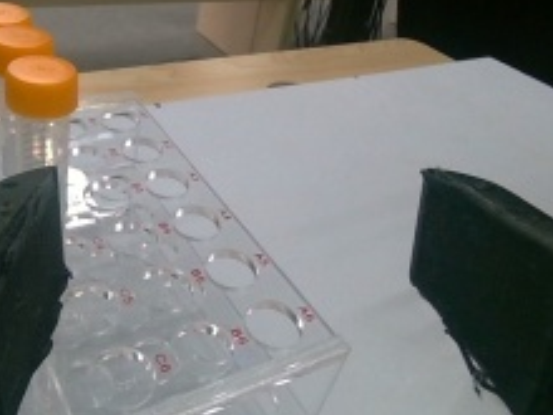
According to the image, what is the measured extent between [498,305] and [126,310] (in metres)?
0.104

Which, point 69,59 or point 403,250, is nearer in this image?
point 403,250

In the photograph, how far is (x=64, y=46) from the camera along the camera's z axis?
6.478 ft

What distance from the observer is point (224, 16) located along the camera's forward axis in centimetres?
210.3

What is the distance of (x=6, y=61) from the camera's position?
0.514 ft

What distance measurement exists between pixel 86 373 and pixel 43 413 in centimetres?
6.7

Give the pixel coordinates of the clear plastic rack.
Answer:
(179,310)

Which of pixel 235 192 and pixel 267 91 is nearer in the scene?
pixel 235 192

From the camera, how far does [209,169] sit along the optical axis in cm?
34.2

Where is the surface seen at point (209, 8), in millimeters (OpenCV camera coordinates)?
(-278, -819, 2221)

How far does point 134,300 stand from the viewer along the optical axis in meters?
0.159

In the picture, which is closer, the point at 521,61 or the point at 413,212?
the point at 413,212

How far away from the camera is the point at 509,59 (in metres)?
1.269

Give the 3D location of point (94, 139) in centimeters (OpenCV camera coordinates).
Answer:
(-7.5, -2.8, 21.7)

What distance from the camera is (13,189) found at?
85mm

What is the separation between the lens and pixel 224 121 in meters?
0.394

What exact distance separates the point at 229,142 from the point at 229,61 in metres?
0.185

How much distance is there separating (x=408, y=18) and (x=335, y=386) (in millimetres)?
1419
